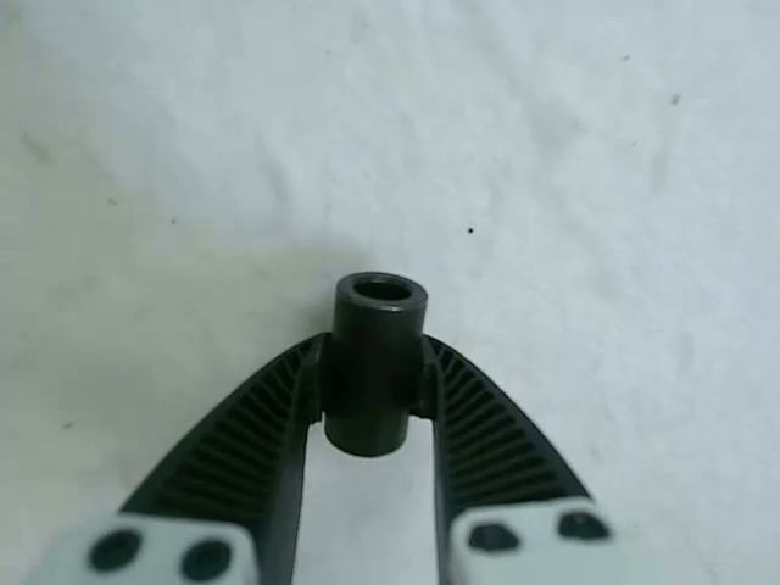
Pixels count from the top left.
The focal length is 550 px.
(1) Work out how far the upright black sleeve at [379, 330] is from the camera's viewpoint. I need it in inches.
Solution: Roughly 4.4 inches
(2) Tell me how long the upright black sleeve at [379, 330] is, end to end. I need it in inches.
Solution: Roughly 1.6 inches
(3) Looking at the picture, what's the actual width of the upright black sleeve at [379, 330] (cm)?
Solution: Roughly 2.0 centimetres
